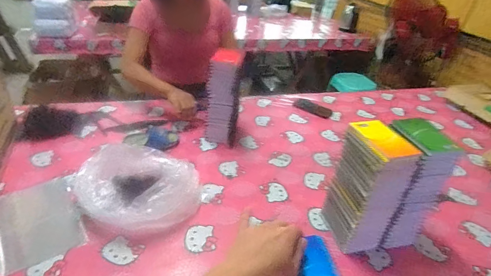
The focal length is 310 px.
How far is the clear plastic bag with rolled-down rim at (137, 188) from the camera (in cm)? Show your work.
Edges: (72, 188), (201, 188)
True size ≈ 32.3 cm
Size in the image = 201 - 72 = 129 px
Distance from the camera = focal length · true size / size in the image = 310 · 32.3 / 129 = 77.6 cm
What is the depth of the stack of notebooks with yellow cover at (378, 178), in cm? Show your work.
Edges: (389, 127), (341, 250)
True size ≈ 30.9 cm
Size in the image = √((389 - 341)² + (250 - 127)²) = 132 px
Distance from the camera = focal length · true size / size in the image = 310 · 30.9 / 132 = 72.6 cm
